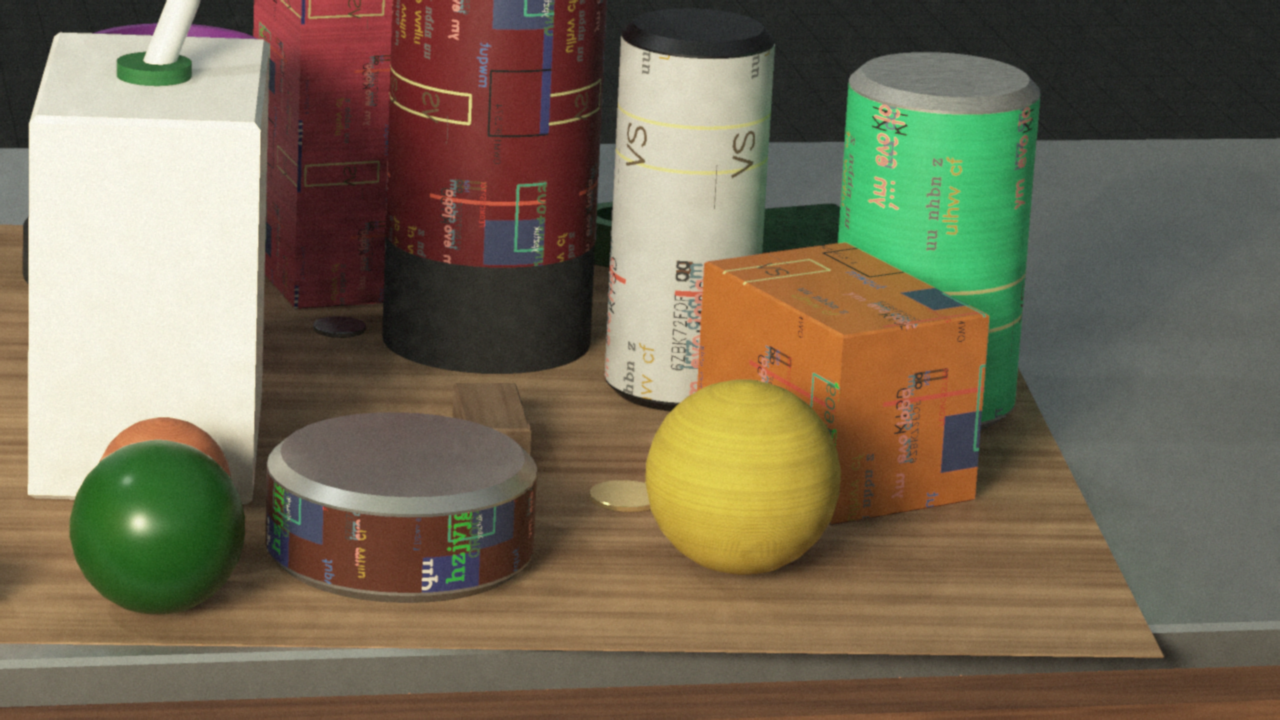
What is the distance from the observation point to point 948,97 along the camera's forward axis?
58.50 inches

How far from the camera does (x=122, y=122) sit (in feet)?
4.545

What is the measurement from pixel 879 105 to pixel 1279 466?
0.187m

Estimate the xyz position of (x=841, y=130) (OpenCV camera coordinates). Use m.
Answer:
(0.202, -0.230, 4.390)

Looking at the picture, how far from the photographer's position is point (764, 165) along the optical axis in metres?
1.521

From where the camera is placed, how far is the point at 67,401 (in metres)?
1.414

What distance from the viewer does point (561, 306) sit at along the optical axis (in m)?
1.567

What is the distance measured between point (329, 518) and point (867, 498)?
194 millimetres

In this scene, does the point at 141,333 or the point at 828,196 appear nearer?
the point at 141,333

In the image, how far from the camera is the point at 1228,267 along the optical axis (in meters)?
1.729

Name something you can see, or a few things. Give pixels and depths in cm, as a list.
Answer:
- can [947, 187]: 149.2 cm
- coin [620, 496]: 144.8 cm

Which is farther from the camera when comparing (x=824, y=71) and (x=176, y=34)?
(x=824, y=71)

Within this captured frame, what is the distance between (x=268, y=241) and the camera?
164.8 cm

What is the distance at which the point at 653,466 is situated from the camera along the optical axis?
4.517 ft

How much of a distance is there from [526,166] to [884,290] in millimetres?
151

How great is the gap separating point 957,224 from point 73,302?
0.306m

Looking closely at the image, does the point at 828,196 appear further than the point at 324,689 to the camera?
Yes

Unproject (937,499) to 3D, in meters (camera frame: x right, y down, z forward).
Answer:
(0.099, 0.046, 1.457)
